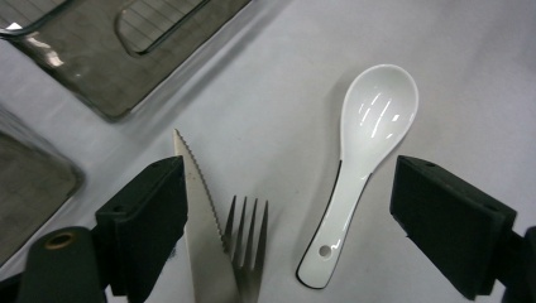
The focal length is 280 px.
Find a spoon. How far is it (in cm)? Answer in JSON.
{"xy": [363, 152], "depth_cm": 16.4}
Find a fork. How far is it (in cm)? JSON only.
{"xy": [249, 274], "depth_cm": 14.5}
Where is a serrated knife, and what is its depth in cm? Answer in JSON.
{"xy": [196, 208], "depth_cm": 13.9}
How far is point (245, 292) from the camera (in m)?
0.142
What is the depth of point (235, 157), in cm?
16.6
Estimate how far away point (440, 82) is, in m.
0.192
